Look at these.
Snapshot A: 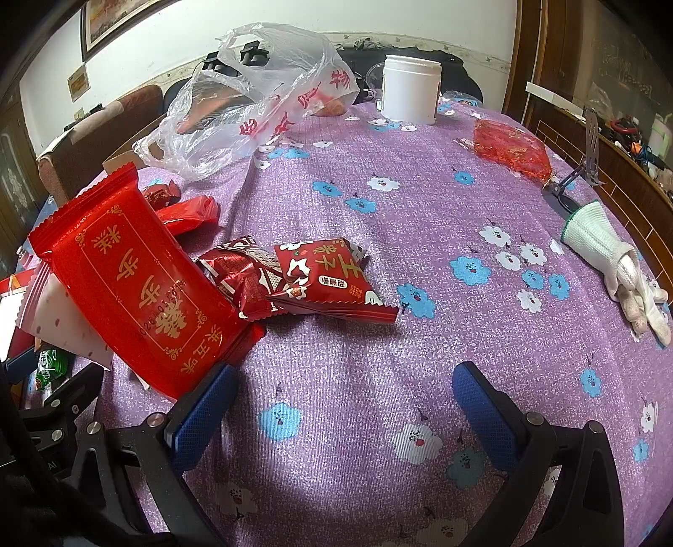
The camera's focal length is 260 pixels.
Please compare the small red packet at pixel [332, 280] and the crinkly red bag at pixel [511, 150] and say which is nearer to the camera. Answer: the small red packet
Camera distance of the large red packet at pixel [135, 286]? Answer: around 7.4 centimetres
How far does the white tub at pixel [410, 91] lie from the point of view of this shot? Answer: around 26.2 centimetres
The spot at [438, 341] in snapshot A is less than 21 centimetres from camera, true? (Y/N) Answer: Y
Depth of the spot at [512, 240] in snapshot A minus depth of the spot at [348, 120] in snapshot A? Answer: around -13.6 centimetres
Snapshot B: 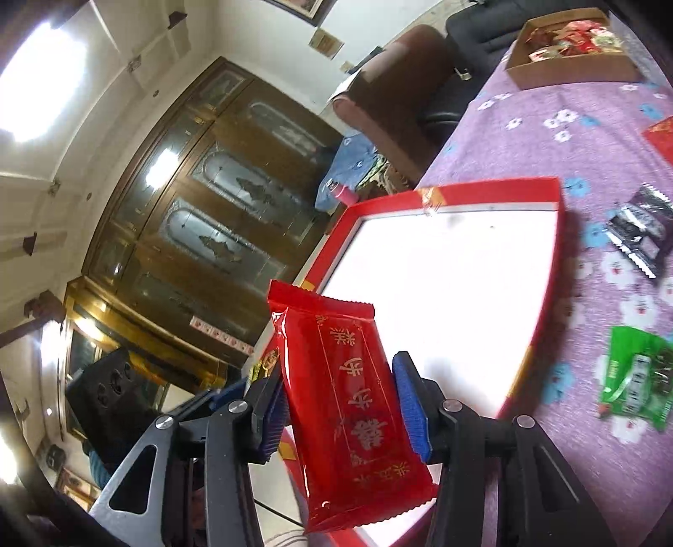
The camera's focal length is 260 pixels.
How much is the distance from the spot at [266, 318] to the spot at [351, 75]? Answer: around 276.5 centimetres
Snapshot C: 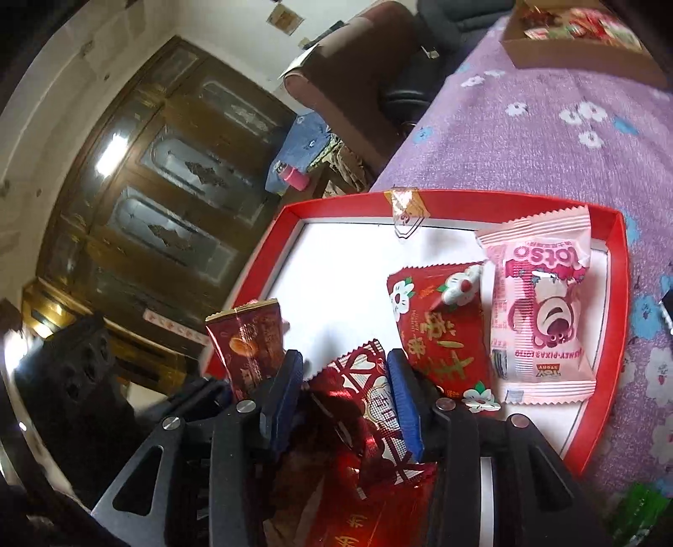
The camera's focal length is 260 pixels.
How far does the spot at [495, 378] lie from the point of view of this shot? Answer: around 8.6 centimetres
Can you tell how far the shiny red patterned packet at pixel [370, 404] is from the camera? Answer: around 9.9 centimetres
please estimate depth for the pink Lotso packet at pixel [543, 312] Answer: around 7.1 centimetres
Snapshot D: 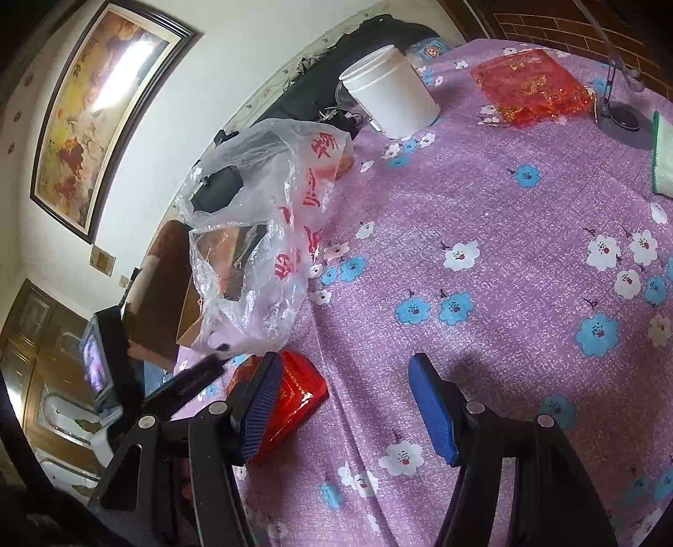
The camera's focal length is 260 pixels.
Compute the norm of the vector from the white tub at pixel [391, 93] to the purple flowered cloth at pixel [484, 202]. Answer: around 16.5 centimetres
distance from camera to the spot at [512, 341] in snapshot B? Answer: around 12.1 centimetres
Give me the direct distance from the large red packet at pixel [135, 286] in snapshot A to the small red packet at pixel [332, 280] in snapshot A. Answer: around 7.9 centimetres
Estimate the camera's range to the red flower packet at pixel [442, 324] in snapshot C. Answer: around 9.0 centimetres
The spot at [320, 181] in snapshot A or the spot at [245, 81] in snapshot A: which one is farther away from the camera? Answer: the spot at [245, 81] in snapshot A
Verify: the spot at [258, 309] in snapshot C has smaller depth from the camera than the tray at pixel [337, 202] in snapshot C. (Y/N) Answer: Y
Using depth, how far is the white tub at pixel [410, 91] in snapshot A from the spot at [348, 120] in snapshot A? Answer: around 9.7 centimetres
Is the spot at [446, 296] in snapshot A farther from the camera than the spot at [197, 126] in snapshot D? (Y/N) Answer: N
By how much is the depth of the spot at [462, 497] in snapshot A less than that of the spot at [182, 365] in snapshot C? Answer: 258.6 centimetres
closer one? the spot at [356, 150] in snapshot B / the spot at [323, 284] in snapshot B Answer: the spot at [323, 284] in snapshot B
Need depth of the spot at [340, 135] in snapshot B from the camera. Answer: around 286.4 centimetres
